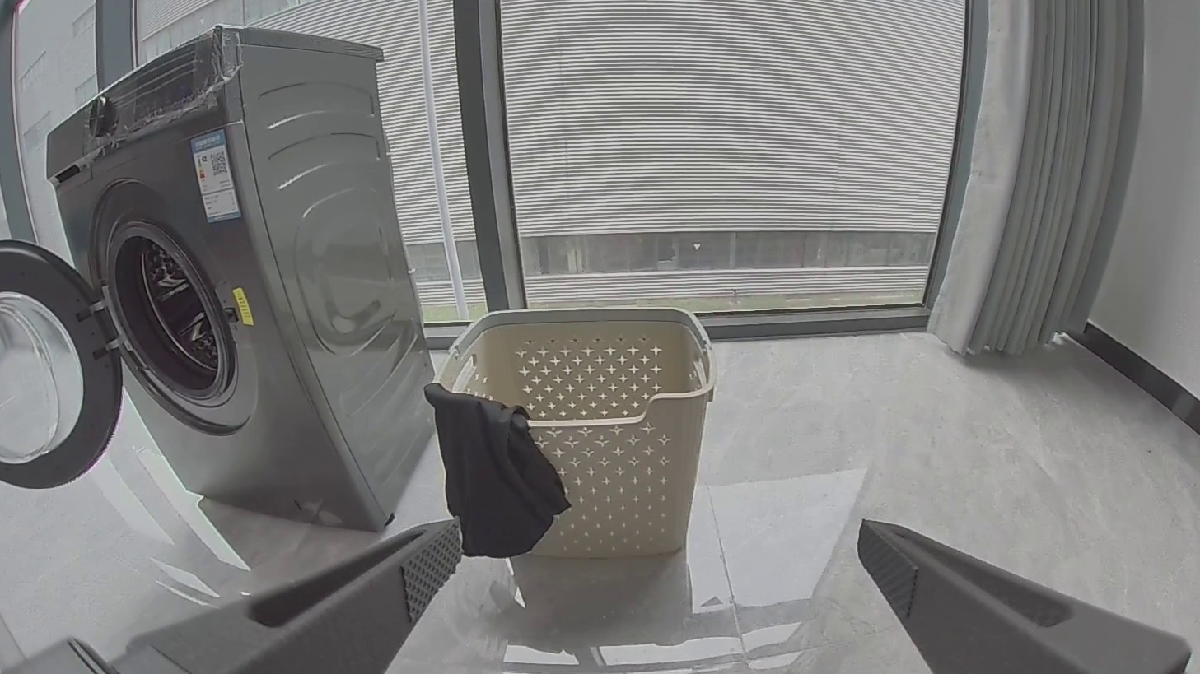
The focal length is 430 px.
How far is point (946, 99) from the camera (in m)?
1.12
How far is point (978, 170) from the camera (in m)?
1.00
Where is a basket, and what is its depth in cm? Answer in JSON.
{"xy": [611, 388], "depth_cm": 78.3}
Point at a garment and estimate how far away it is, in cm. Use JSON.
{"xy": [501, 484], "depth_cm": 49.4}
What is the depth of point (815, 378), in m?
1.14
